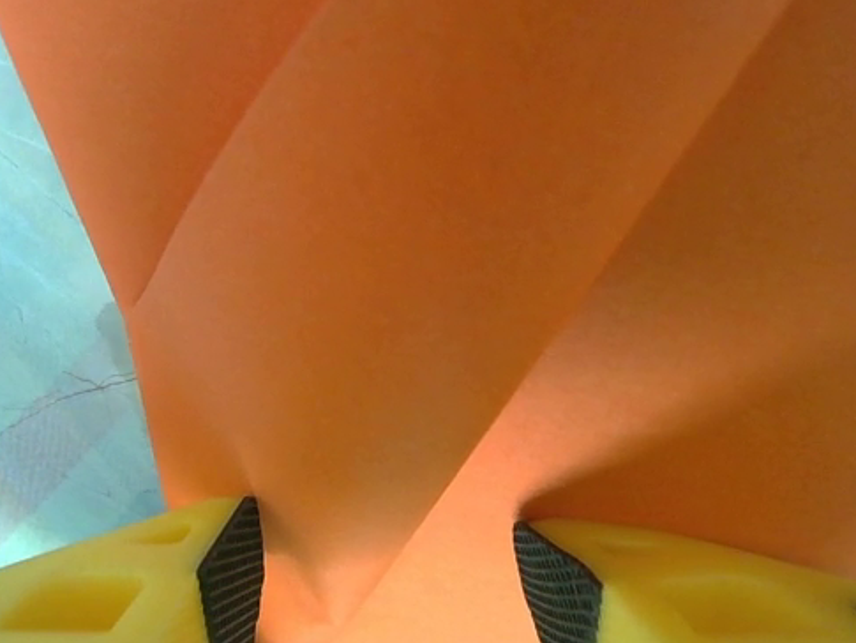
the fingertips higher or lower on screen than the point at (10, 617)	higher
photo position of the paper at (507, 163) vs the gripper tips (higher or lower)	higher
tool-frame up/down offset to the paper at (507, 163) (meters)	0.06 up
